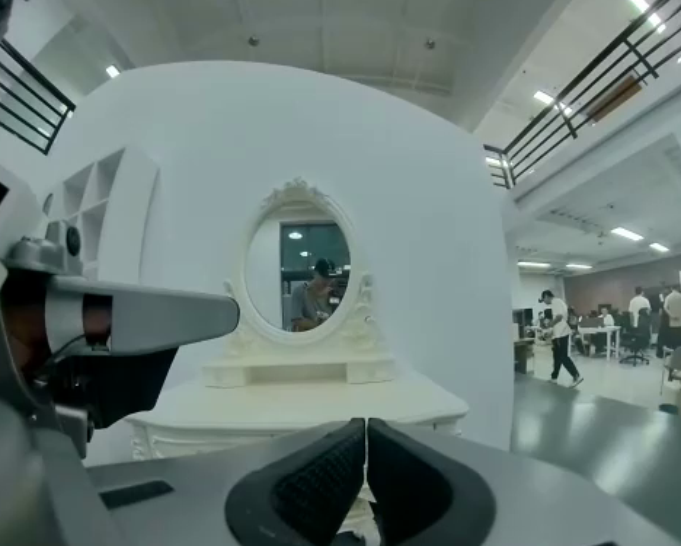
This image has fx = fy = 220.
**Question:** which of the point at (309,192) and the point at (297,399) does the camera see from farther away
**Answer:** The point at (309,192)

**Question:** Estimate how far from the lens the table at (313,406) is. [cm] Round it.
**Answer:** 55 centimetres

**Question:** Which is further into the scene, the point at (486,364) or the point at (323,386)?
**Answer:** The point at (486,364)

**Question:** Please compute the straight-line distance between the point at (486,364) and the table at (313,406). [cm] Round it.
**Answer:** 85 centimetres

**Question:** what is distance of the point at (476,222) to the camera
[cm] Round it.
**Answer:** 102 centimetres

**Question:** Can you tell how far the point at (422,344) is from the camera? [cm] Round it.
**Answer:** 89 centimetres

